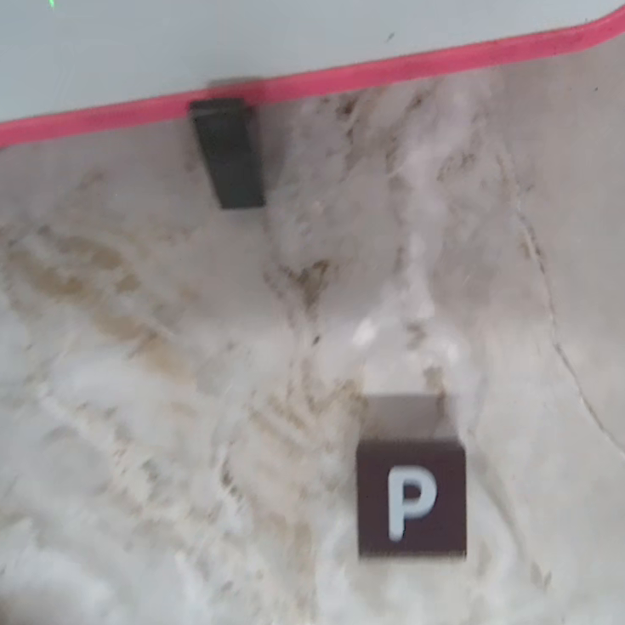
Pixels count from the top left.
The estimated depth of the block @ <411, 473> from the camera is 15 cm.
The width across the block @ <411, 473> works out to 3 cm.
